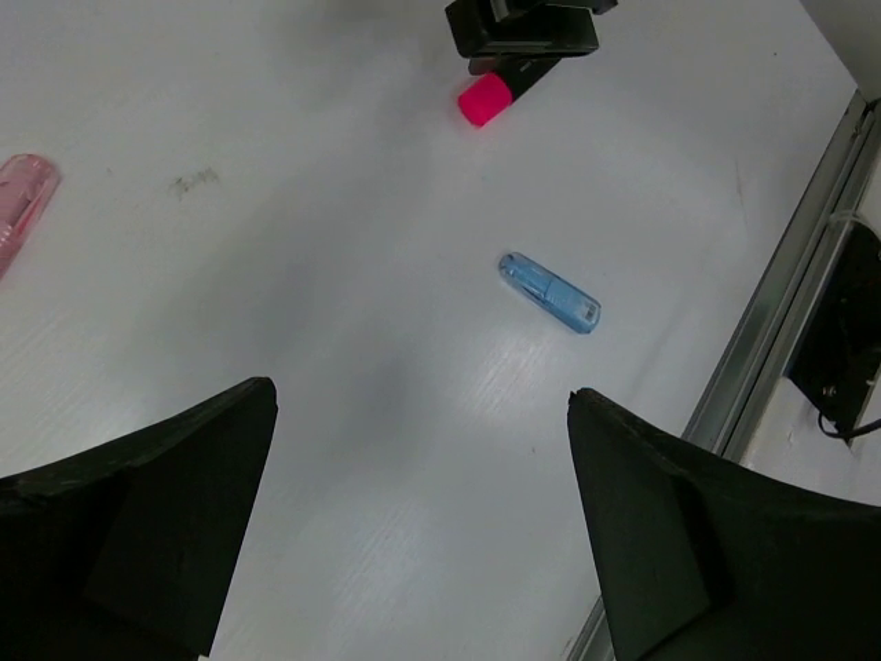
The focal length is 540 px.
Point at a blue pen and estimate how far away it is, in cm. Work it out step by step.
Position in the image: (549, 292)
Edge pixels: (500, 259), (596, 323)
Size in pixels = sqrt((596 - 500)^2 + (323 - 259)^2) = 115 px
Physical size ≈ 8.5 cm
Depth = focal length * physical size / size in pixels = 540 * 8.5 / 115 = 39.9 cm
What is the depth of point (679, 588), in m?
0.080
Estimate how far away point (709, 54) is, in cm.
48.5
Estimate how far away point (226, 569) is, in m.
0.120
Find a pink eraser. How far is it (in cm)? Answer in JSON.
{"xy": [21, 200], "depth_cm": 26.3}
